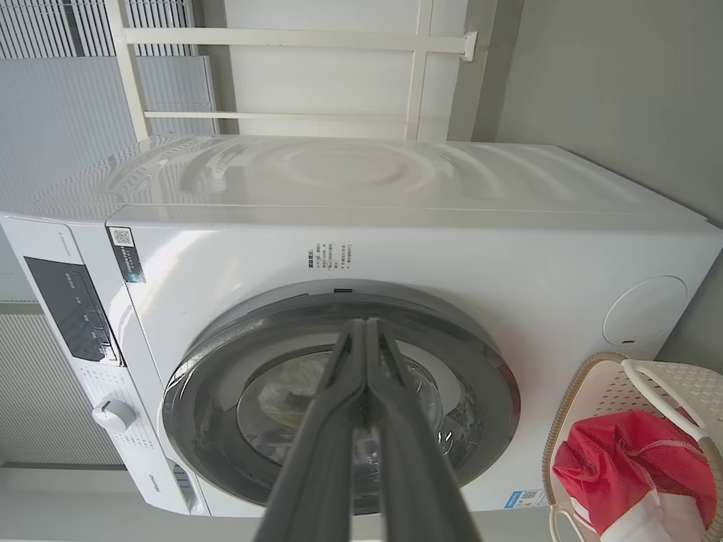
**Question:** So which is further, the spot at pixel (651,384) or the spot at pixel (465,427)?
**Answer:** the spot at pixel (465,427)

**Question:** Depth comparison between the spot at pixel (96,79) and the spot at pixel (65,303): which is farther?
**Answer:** the spot at pixel (96,79)

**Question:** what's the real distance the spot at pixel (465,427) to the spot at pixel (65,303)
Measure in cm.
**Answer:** 50.7 cm

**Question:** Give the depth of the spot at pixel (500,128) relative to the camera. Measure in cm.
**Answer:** 90.0 cm

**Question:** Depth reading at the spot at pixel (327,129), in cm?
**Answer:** 103.1 cm

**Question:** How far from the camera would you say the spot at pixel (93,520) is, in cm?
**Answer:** 148.4 cm

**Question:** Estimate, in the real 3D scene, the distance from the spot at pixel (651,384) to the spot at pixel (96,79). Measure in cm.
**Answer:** 126.4 cm

